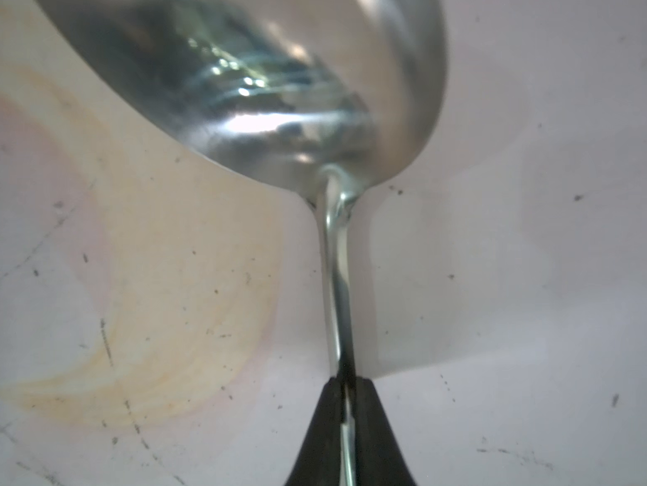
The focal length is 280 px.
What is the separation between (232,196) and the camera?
0.09 meters

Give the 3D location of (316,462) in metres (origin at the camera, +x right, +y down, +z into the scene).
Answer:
(-0.001, 0.046, 0.064)

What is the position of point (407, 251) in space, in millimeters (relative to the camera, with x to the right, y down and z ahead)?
(28, 2, 91)

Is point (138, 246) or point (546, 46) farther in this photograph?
point (138, 246)

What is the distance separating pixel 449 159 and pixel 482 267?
3.5 centimetres

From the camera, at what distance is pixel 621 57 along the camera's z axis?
2.77 inches

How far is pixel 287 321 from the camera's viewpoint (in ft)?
0.33

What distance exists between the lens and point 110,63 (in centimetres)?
8.5

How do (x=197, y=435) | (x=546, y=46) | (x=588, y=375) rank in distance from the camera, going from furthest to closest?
(x=197, y=435) > (x=588, y=375) > (x=546, y=46)

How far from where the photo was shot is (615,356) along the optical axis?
9.1 centimetres

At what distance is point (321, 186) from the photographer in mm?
85

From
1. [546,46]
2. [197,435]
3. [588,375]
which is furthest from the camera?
[197,435]

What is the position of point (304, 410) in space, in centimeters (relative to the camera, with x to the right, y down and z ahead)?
(-0.7, 6.0, 11.0)

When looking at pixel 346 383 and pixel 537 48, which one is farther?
pixel 346 383

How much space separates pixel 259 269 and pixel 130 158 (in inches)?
2.05

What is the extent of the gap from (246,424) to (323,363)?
0.135 feet

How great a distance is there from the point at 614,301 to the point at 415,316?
0.07 metres

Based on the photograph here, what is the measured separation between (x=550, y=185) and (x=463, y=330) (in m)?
0.05

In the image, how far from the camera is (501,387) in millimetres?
99

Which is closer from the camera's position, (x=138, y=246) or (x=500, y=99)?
(x=500, y=99)

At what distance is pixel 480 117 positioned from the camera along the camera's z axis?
7.8 cm

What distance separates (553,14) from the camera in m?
0.07
